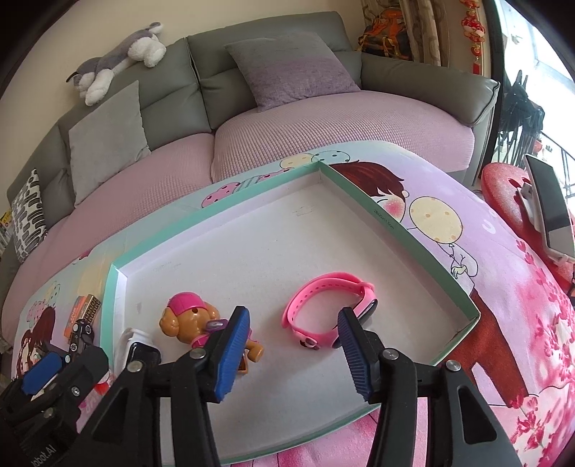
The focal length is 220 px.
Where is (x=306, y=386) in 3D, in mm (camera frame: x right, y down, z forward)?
(10, 89, 130)

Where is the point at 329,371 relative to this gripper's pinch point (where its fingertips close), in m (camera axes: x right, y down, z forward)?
(0.025, 0.043, 0.004)

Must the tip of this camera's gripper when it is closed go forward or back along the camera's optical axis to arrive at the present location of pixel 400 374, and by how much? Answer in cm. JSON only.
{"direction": "back", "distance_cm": 6.6}

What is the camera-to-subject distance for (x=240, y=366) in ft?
0.46

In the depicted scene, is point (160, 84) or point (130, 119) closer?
point (130, 119)

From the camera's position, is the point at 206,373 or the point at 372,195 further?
the point at 372,195

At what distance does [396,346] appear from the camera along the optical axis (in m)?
0.13

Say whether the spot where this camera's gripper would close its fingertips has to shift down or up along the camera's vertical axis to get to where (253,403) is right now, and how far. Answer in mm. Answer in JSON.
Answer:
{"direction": "down", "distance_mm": 67}

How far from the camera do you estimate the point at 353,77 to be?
2.440ft

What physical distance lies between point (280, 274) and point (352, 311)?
3.70 inches

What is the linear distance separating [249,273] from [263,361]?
82 mm

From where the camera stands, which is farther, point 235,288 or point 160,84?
point 160,84

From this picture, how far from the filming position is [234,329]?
96 millimetres

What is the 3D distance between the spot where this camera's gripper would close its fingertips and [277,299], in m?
0.05

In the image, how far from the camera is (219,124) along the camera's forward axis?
0.75 meters

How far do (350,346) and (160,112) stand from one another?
3.236ft

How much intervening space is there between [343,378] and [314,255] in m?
0.11

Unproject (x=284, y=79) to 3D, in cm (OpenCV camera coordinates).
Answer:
(-2.5, -59.4, 58.1)

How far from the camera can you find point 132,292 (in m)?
0.21

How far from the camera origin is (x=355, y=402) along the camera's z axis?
11.6cm

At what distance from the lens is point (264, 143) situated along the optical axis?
420 millimetres

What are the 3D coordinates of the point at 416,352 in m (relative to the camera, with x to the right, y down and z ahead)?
(0.088, 0.069, 0.126)

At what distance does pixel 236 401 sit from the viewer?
0.13 meters

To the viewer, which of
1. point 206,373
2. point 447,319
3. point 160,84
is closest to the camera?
point 206,373

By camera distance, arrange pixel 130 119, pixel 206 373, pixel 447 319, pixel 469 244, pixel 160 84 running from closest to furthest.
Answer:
1. pixel 206 373
2. pixel 447 319
3. pixel 469 244
4. pixel 130 119
5. pixel 160 84

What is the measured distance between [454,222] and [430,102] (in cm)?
67.6

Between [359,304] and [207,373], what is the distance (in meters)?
0.10
